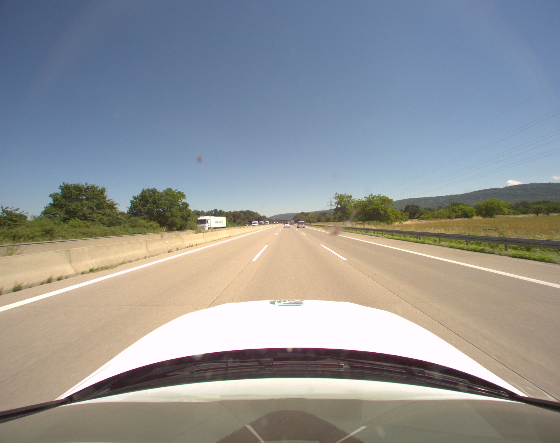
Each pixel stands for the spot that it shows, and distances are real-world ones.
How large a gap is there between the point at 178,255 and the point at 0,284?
5.60 metres

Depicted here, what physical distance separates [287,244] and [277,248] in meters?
2.02

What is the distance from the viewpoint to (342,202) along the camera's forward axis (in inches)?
2928

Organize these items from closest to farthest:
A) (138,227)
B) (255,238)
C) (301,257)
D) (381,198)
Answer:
(301,257)
(255,238)
(138,227)
(381,198)

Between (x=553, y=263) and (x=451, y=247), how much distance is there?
4593 millimetres

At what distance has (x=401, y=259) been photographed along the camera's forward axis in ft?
26.5

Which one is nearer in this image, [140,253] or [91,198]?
[140,253]

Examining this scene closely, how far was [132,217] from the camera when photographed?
47.4 meters

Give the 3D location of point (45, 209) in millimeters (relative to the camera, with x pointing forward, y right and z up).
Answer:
(35916, -40926, 1731)

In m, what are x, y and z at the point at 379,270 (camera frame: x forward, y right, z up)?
(6.41, 2.93, -1.52)

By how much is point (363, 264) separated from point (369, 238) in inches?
492

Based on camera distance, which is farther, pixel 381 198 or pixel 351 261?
pixel 381 198

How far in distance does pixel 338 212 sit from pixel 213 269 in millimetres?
72725

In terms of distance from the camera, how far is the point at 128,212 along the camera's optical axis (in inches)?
2148

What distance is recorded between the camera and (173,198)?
197 ft

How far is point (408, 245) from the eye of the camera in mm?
13043

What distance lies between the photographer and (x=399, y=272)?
19.9 ft

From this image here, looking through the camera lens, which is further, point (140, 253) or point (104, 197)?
point (104, 197)

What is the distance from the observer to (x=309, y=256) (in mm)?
9492

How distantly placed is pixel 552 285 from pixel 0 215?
46.2m

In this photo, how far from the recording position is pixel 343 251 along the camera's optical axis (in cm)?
1077

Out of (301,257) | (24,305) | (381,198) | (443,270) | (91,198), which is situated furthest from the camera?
(381,198)

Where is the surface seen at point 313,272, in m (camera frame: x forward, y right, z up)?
(6.27, 0.89, -1.55)
